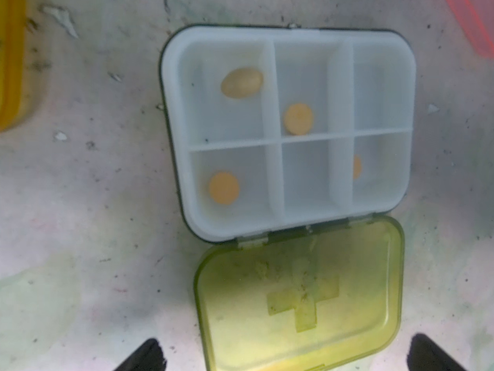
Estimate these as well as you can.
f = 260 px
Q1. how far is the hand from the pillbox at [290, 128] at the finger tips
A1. around 0.07 metres

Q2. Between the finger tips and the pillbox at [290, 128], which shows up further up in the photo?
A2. the pillbox at [290, 128]

